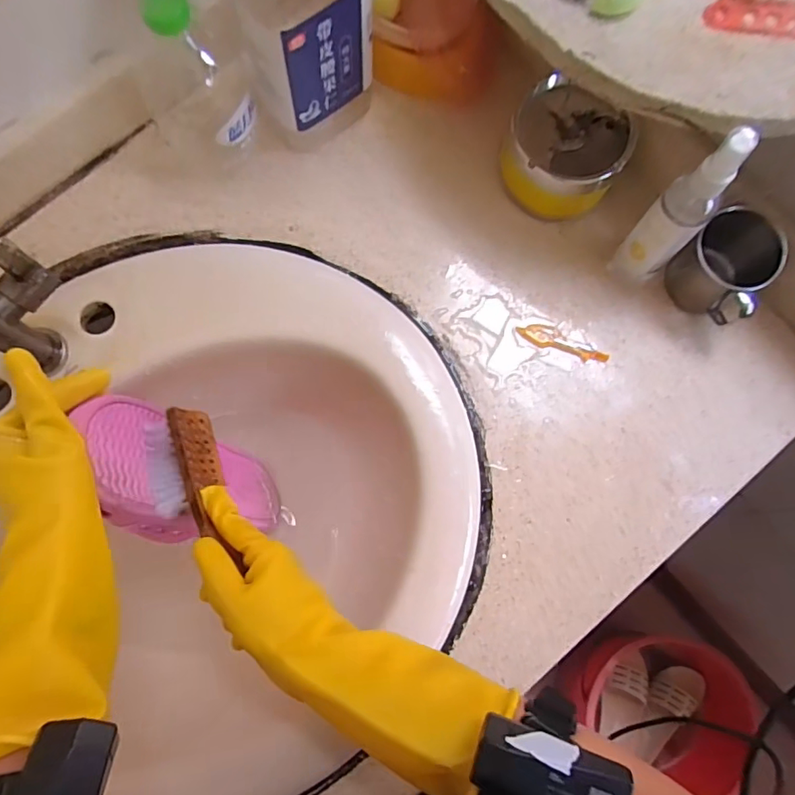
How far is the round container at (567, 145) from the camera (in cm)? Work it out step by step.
Endpoints: (595, 96), (525, 211)
Real size ≈ 11.4 cm
Size in the image = √((595 − 525)² + (211 − 96)²) = 135 px
Focal length ≈ 520 px
Depth = focal length × real size / size in the image = 520 × 11.4 / 135 = 43.9 cm
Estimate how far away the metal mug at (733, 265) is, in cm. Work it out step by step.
Endpoints: (770, 220), (682, 311)
Real size ≈ 10.3 cm
Size in the image = √((770 − 682)² + (311 − 220)²) = 127 px
Depth = focal length × real size / size in the image = 520 × 10.3 / 127 = 42.2 cm
